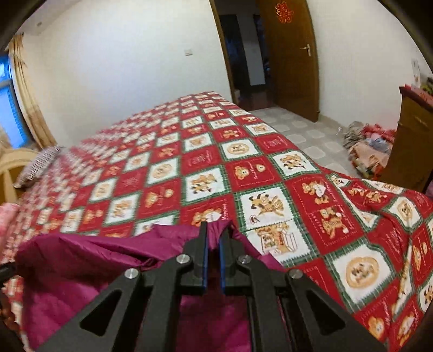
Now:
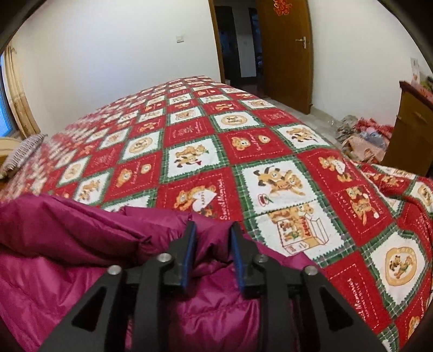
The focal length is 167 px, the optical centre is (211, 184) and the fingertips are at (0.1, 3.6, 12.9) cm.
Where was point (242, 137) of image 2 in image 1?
[243, 167]
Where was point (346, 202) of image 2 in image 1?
[318, 221]
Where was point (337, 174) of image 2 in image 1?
[315, 197]
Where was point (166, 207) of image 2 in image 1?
[186, 224]
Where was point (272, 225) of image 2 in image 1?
[257, 237]
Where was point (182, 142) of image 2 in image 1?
[196, 171]
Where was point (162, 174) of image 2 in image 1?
[182, 199]
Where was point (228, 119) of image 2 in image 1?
[233, 148]
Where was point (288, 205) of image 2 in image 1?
[270, 223]
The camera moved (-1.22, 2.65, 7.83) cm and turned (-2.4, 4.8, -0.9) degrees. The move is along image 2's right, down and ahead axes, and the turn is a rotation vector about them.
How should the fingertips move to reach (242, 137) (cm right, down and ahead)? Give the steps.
In image 1: (243, 167)
Lens distortion: small
Without the rotation = (243, 167) rotated by (2.4, -4.8, 0.9) degrees = (229, 161)
Shift in y = 161 - 137 = 24 px
Pixels from centre = 161 - 184 = -23 px
Depth = (focal length × move down - pixels from centre × move ahead) / shift = (167 × 2.65 - (-23) × 7.83) / 24 = (442.55 - (-180.09)) / 24 = 622.64 / 24 = 25.9 cm
Right of the camera ≈ 5.0 cm
Down from the camera ≈ -7.6 cm
Offset = (right, down, depth) - fingertips = (5.0, -7.6, 25.9) - (0.1, 3.6, 12.9) = (4.9, -11.2, 13.0) cm
Is that point where the fingertips would close? no
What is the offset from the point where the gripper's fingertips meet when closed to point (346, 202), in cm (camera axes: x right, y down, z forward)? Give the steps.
In image 1: (318, 221)
Lens distortion: too large to triangulate
Depth by eye ≈ 13.8 cm
Right of the camera ≈ 14.9 cm
Down from the camera ≈ 2.0 cm
Offset = (right, down, depth) - fingertips = (14.9, 2.0, 13.8) - (0.1, 3.6, 12.9) = (14.8, -1.6, 0.9) cm
Is that point where the fingertips would close? no
